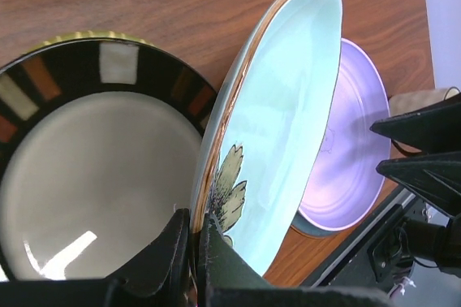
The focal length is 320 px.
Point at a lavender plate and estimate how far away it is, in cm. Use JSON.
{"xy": [345, 185], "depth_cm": 37.5}
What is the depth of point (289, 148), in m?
0.232
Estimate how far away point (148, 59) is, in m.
0.222
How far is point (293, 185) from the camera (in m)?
0.246
